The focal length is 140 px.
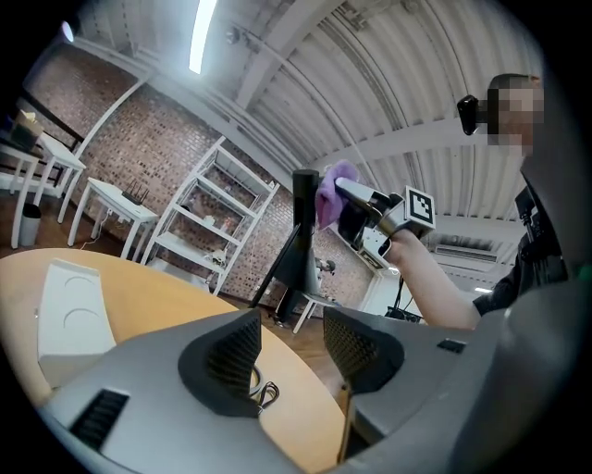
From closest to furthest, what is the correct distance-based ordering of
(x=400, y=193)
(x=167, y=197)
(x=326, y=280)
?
(x=167, y=197), (x=400, y=193), (x=326, y=280)

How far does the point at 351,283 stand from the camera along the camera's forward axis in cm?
446.2

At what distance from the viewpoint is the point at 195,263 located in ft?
6.17

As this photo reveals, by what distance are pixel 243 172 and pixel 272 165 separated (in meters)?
0.87

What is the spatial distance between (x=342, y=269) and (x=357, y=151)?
335.8cm

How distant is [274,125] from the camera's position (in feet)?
6.59

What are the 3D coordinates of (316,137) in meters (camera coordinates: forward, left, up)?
(1.918, -0.349, 1.547)

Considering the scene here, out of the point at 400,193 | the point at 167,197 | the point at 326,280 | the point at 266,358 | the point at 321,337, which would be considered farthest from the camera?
the point at 326,280

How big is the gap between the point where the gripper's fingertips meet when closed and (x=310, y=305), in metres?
2.52

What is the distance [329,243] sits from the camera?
3.55m

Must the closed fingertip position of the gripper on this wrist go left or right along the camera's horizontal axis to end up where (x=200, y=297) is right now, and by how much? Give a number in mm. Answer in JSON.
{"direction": "left", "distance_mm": 461}

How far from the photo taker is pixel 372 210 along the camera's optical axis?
21.7 centimetres

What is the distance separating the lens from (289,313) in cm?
235.5

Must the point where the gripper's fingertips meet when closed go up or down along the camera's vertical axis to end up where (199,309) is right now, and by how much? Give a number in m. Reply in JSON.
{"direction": "down", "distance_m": 0.255}

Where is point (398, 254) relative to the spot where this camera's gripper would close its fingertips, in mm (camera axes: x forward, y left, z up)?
(90, -164, 23)

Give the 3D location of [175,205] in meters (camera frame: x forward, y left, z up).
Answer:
(1.199, 1.262, 0.326)

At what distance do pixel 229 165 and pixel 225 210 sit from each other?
70.9 centimetres

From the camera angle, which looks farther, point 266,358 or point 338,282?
point 338,282

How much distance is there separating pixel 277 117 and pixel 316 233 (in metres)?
2.46

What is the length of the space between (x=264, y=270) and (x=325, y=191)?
255.6cm

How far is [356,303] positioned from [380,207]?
587.6 centimetres

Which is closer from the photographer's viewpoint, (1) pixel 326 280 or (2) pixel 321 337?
(2) pixel 321 337

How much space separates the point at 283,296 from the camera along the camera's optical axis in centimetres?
278.9

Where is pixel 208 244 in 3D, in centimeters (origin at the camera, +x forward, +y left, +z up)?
(198.9, 134.6, -14.2)

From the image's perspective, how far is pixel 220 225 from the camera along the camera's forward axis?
2.06 metres

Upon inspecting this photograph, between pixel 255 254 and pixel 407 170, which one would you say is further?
pixel 255 254

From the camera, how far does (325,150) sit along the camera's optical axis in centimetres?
208.0
